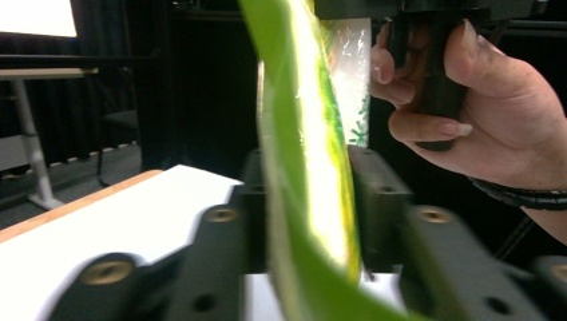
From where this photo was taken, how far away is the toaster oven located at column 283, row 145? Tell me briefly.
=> I don't see any toaster oven in this image.
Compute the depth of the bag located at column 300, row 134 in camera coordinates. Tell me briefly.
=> 7.4 centimeters from the camera.
